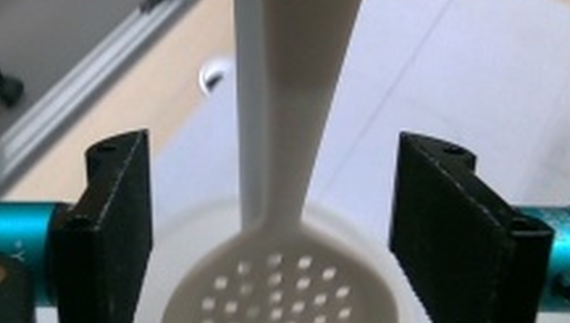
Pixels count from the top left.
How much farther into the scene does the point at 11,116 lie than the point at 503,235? 119.1cm
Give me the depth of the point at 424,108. 50.3cm
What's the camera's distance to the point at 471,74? 52.8cm
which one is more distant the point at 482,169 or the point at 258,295 The point at 482,169
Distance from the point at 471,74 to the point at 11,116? 109.4cm
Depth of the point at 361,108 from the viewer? 49.9cm
